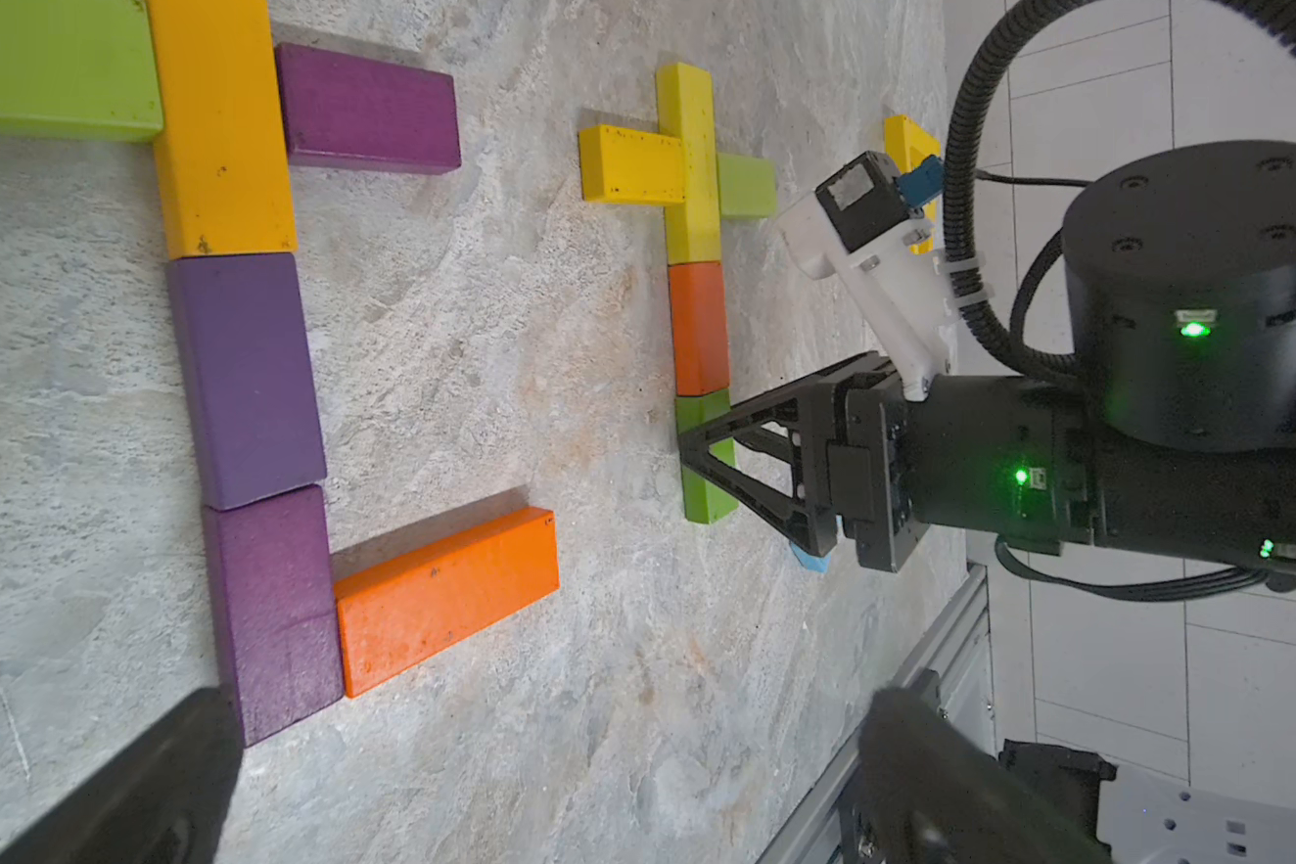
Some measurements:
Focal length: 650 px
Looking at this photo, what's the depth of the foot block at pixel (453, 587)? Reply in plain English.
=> From the lens, the foot block at pixel (453, 587) is about 21.2 centimeters away.
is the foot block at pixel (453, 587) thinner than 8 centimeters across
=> Yes
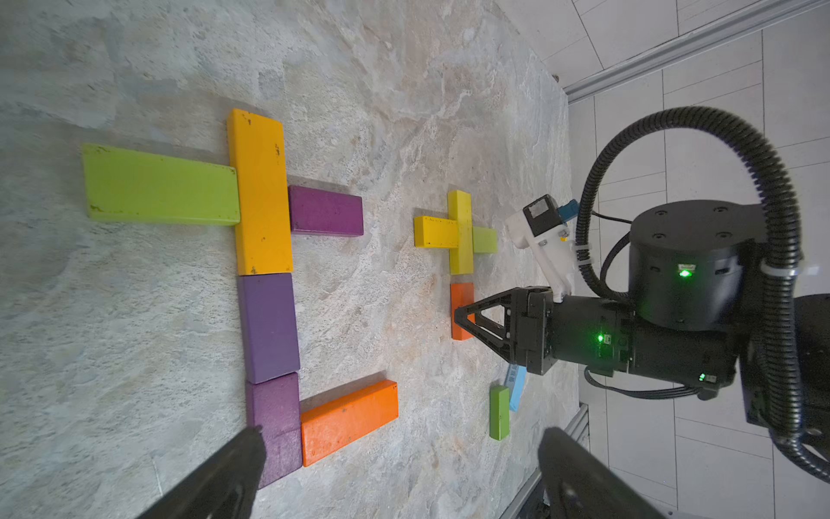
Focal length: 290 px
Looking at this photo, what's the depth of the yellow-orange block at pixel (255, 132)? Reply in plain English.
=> From the lens, the yellow-orange block at pixel (255, 132) is about 17.1 centimeters away.
